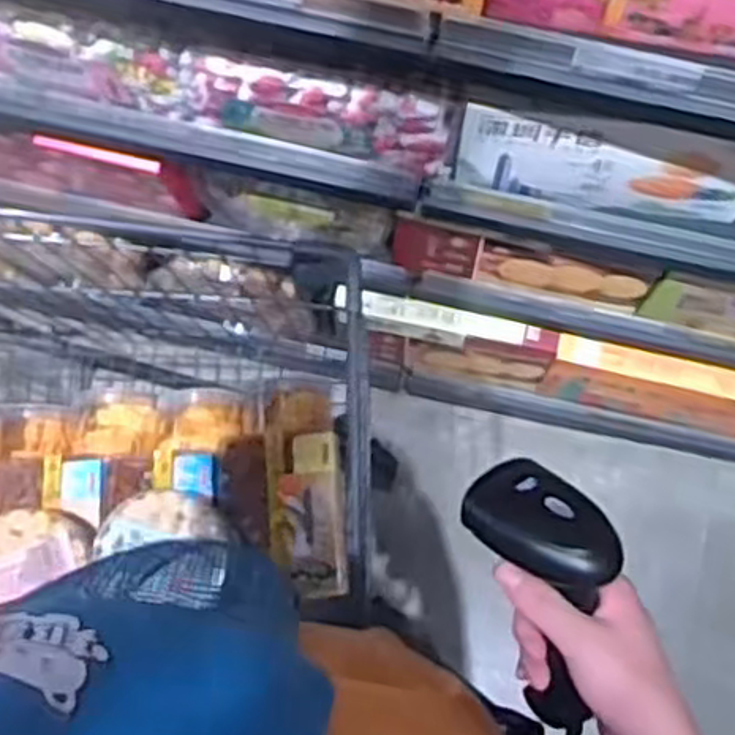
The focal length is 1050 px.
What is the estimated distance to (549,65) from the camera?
2.619ft

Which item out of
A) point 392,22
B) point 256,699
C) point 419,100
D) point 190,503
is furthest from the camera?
point 190,503

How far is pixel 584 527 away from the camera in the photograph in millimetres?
581

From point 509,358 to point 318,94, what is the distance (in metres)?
0.633

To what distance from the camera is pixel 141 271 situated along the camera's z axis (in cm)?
149.9

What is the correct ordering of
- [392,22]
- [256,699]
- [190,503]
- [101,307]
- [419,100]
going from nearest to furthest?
1. [256,699]
2. [392,22]
3. [419,100]
4. [190,503]
5. [101,307]

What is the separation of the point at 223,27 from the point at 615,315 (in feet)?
2.067

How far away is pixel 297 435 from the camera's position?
43.50 inches

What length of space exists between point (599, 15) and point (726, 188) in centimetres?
29.9

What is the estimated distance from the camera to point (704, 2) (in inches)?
28.80

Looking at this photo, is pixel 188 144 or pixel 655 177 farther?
pixel 188 144

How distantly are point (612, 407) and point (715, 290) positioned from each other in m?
0.368

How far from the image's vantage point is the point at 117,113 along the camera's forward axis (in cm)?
108.3

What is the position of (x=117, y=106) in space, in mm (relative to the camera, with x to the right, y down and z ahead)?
(-249, -260, 1074)

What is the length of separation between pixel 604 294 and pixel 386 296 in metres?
0.313

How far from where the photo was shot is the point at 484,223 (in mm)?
1136

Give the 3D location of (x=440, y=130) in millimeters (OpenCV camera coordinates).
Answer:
(68, -219, 984)

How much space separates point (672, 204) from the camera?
40.17 inches

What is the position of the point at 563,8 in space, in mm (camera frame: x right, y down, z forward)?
(141, -258, 763)

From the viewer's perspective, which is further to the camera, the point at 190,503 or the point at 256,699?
the point at 190,503

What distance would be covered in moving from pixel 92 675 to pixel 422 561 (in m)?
1.380

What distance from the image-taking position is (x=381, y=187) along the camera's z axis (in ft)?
3.626
